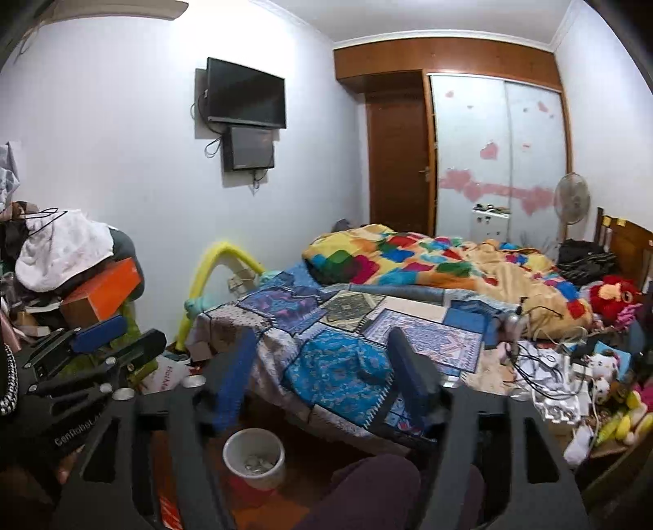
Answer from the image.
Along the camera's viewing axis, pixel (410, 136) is 2.63 m out.
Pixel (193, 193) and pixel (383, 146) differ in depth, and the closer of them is pixel (193, 193).
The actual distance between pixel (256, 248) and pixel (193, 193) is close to 0.63 m.
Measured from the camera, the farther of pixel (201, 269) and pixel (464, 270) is pixel (201, 269).
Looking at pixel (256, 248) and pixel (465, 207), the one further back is pixel (465, 207).
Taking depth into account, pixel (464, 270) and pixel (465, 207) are 1.61 m apart.
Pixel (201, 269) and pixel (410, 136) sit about 2.75 m from each other.
